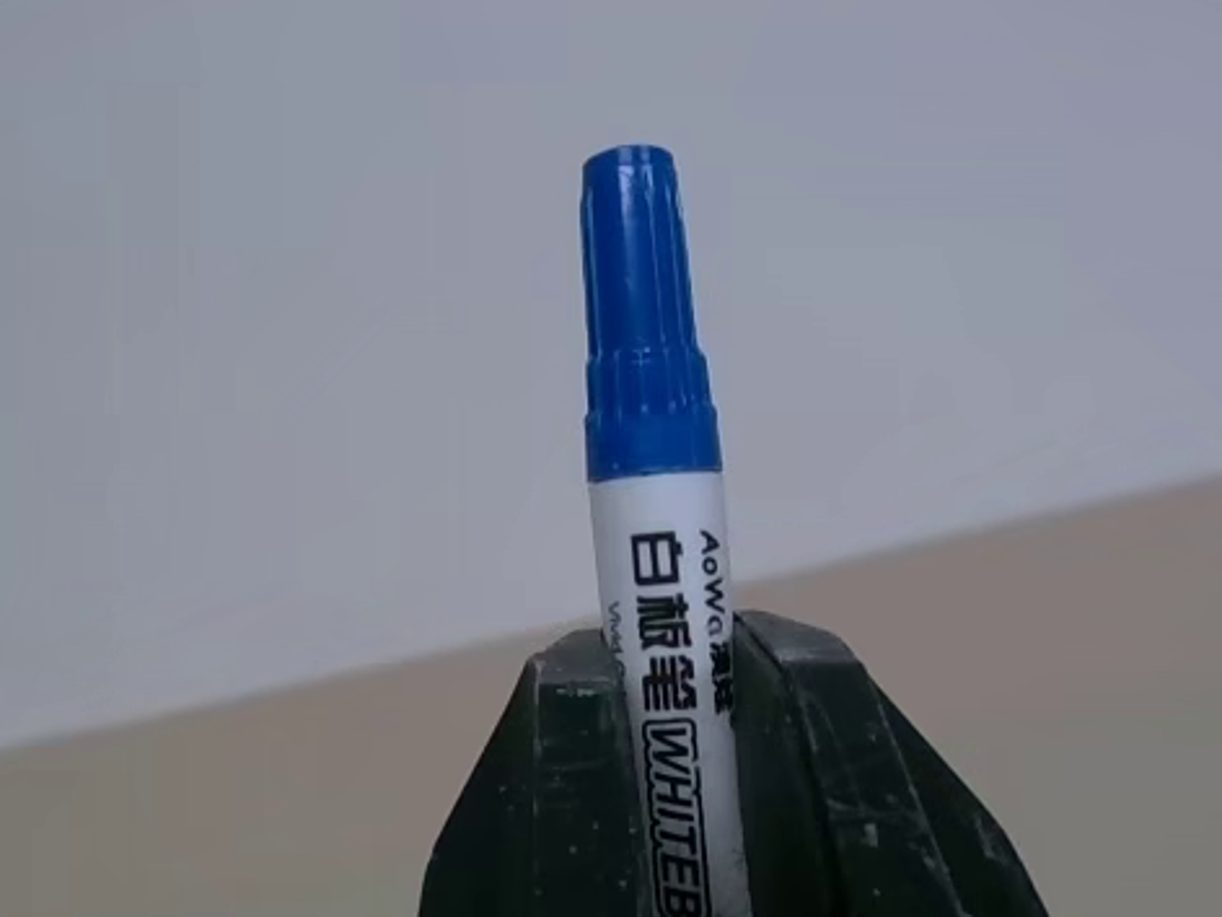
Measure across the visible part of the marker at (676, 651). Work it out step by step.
Physical size ≈ 1.0 cm
Edges: (615, 657), (731, 646)
Size in the image = √((731 - 615)² + (657 - 646)²) = 117 px
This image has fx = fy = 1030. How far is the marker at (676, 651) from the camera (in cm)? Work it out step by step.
Distance from the camera = focal length · physical size / size in the image = 1030 · 1.0 / 117 = 8.8 cm
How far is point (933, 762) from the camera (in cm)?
7.1
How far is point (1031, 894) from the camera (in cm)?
6.3
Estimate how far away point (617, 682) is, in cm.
8.3
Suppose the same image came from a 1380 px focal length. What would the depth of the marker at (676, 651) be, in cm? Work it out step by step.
Distance from the camera = focal length · physical size / size in the image = 1380 · 1.0 / 117 = 11.8 cm
